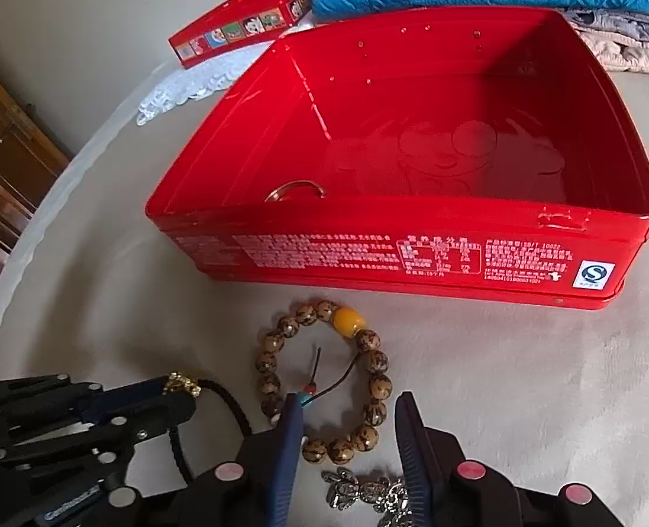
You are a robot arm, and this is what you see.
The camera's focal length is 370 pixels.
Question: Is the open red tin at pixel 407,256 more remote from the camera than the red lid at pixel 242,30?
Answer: No

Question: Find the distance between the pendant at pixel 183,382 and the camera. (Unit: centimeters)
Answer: 18.4 centimeters

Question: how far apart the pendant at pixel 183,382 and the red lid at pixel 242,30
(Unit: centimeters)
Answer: 49.1 centimeters

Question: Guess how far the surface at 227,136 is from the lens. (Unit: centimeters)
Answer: 25.2 centimeters

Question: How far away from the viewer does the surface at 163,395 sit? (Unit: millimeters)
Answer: 164 millimeters

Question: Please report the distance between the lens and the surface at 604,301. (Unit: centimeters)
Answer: 13.0 centimeters

